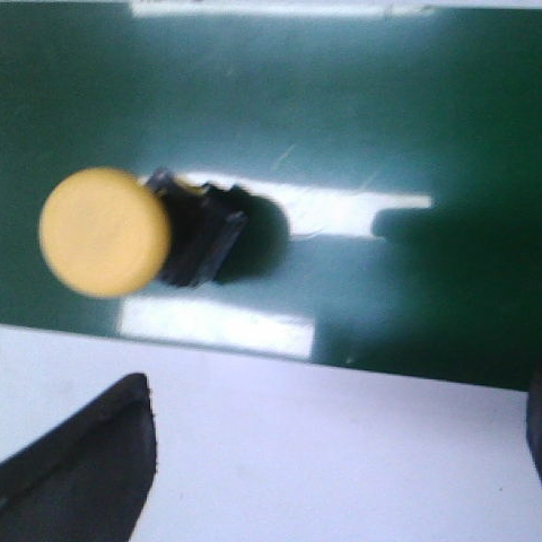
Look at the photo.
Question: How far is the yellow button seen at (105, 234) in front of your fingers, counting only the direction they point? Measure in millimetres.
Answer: 65

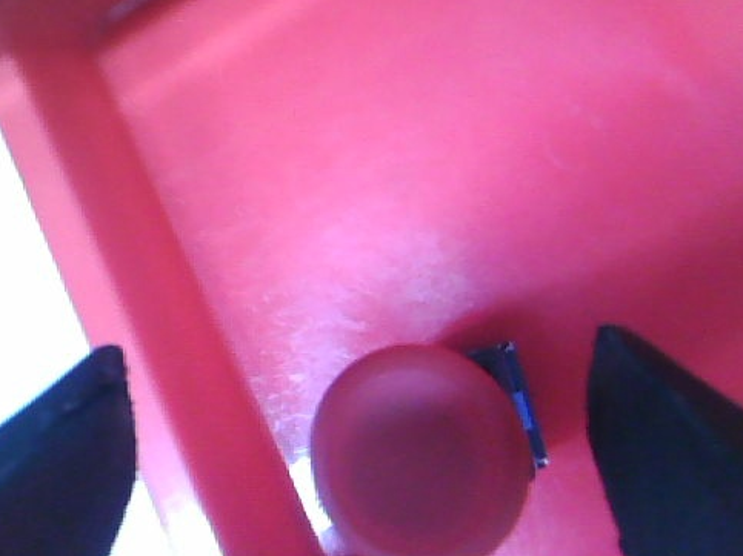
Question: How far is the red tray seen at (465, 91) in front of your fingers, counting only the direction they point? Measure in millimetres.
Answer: 113

